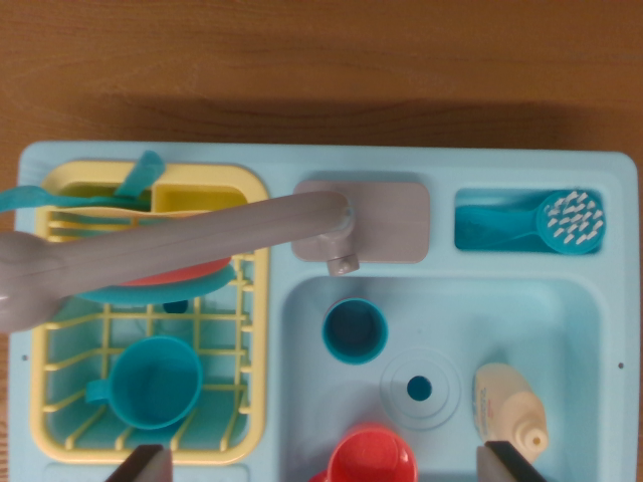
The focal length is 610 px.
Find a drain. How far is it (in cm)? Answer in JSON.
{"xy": [418, 387], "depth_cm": 44.6}
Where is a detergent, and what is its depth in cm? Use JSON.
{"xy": [506, 407], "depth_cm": 36.8}
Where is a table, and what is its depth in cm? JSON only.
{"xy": [322, 60], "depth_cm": 48.7}
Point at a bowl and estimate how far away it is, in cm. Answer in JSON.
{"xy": [372, 457], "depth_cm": 44.1}
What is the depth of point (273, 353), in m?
0.379
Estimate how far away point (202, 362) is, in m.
0.439
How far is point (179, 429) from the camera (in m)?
0.387
